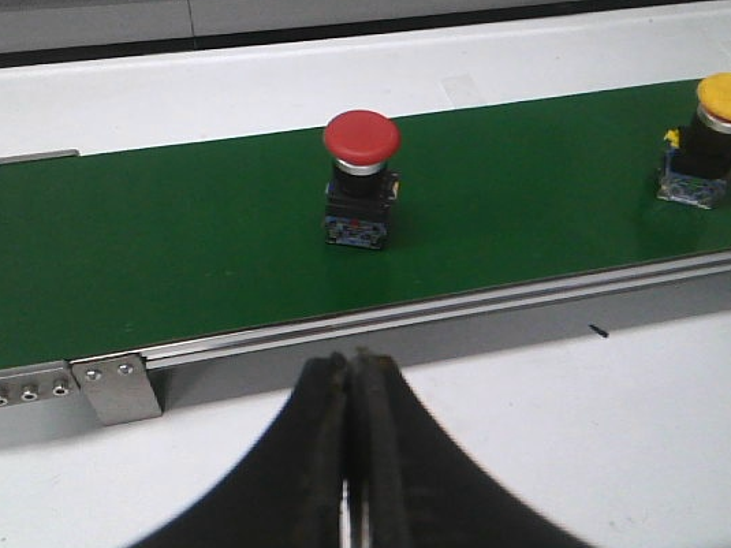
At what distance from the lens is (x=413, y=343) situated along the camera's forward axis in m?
0.428

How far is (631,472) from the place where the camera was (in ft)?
1.266

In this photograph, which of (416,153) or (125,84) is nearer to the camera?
(416,153)

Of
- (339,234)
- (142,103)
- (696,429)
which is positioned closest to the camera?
(339,234)

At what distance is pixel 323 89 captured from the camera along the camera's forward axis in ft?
1.890

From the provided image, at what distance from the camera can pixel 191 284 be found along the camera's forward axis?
1.189ft

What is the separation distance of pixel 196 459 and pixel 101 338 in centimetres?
8.9

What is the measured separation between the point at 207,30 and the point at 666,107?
0.386 meters

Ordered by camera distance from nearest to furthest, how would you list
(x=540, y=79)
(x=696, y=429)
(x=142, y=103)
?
1. (x=696, y=429)
2. (x=142, y=103)
3. (x=540, y=79)

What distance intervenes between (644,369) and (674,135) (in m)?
0.143

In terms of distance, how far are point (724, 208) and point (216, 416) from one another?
0.327m

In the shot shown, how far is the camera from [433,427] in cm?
9.3

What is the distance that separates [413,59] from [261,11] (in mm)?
142

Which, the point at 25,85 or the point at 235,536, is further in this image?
the point at 25,85

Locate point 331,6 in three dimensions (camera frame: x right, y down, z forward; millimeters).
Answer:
(-31, -242, 599)

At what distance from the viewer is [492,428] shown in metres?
0.397

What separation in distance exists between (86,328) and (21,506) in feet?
0.338

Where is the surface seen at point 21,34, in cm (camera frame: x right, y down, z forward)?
(-29.1, -20.2, 55.6)

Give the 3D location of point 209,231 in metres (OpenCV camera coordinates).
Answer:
(-0.090, -0.025, 0.386)

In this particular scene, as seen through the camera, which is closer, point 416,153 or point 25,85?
point 416,153

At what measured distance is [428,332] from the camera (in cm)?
43.3

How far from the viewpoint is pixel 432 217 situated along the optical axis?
1.308 ft

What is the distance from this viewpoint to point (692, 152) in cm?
38.8
